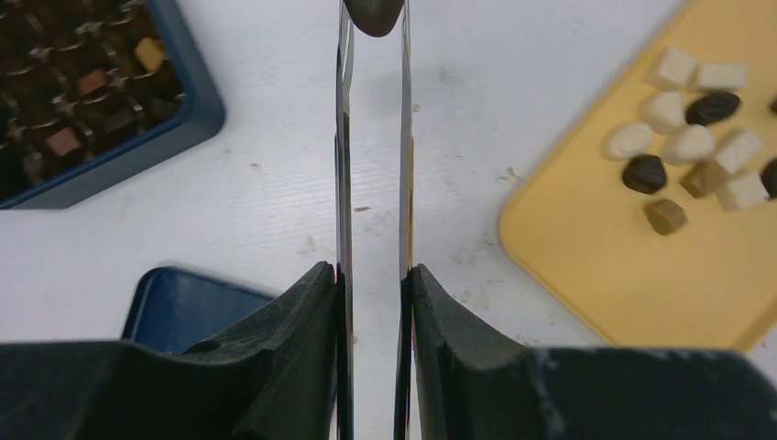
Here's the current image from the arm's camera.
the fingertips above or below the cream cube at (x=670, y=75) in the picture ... below
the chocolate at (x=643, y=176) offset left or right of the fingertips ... right: 20.3 cm
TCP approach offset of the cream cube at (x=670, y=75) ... 19.9 cm
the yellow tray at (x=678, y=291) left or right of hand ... right
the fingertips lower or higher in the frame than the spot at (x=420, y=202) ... lower
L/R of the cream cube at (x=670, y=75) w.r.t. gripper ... right
